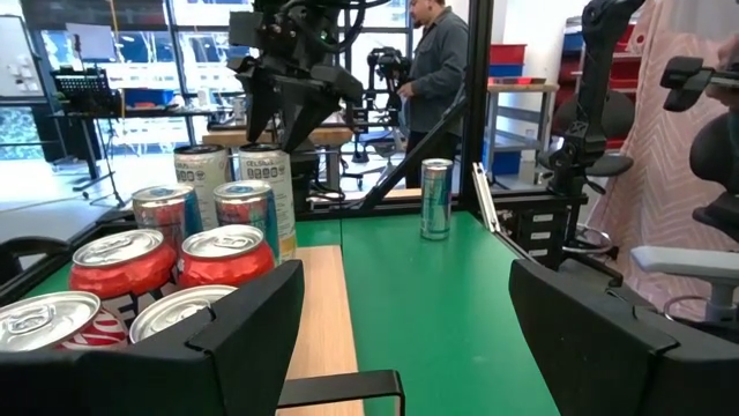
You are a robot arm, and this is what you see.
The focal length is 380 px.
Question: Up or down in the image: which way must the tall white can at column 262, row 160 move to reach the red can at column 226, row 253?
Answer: down

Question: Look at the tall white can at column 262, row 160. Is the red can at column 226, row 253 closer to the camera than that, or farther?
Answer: closer

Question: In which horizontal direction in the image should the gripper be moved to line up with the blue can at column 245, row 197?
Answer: left

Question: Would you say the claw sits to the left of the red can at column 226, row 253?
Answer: no

